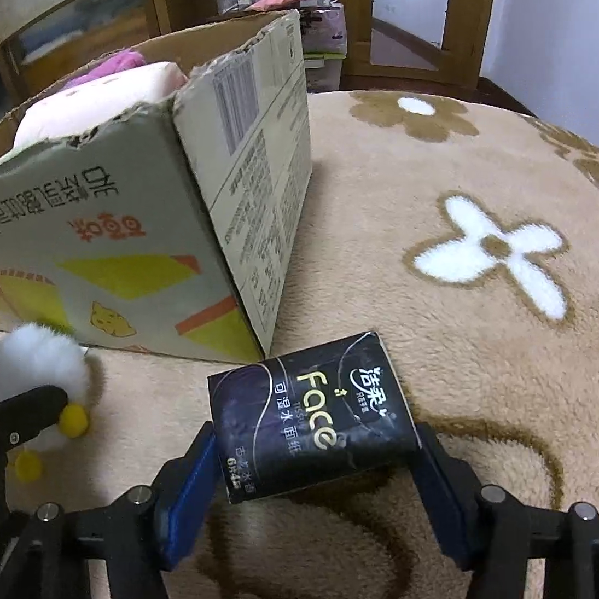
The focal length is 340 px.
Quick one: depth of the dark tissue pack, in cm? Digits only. 10.3
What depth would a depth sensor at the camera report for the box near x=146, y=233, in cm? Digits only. 7.2
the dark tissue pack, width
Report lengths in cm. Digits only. 6.1
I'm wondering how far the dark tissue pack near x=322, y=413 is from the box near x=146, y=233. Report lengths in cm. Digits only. 7.2
